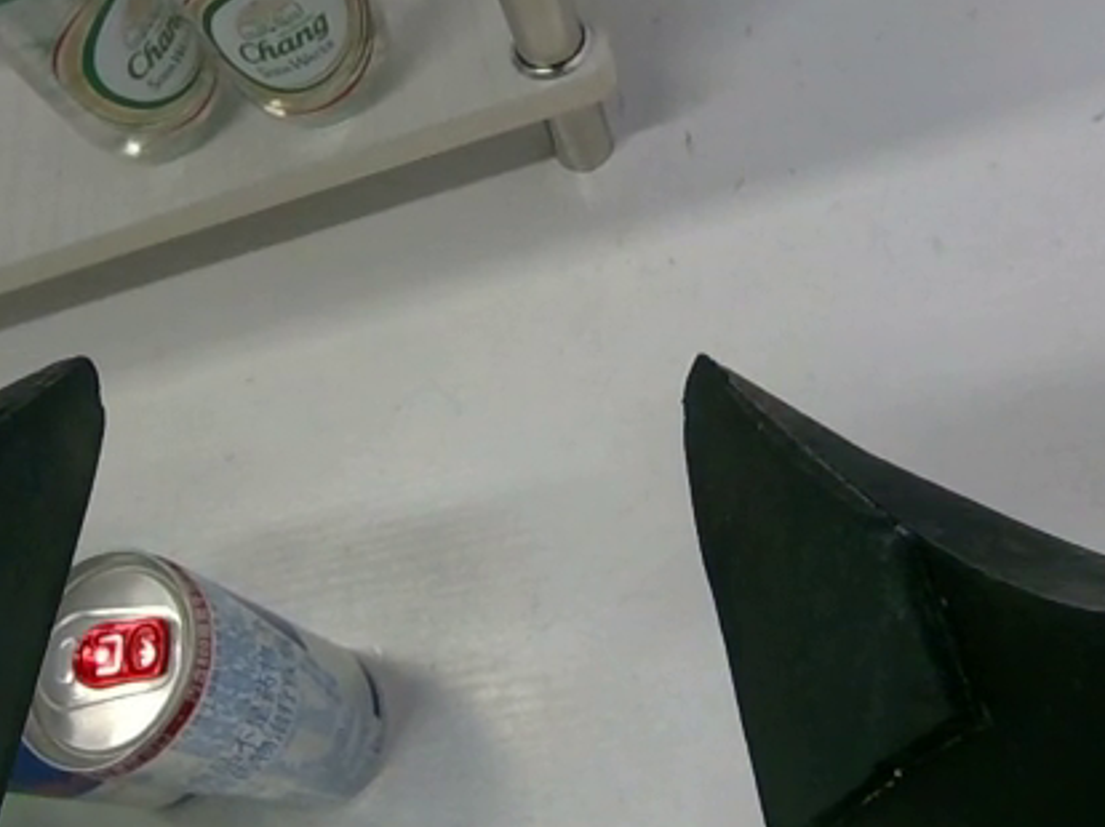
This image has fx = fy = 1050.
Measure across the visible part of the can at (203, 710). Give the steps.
Real size ≈ 5.7 cm
Edge pixels: (193, 796), (218, 584)
Size in the image = sqrt((218 - 193)^2 + (796 - 584)^2) = 213 px
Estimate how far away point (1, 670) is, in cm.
11.6
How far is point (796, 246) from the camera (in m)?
0.39
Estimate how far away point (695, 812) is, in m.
0.31
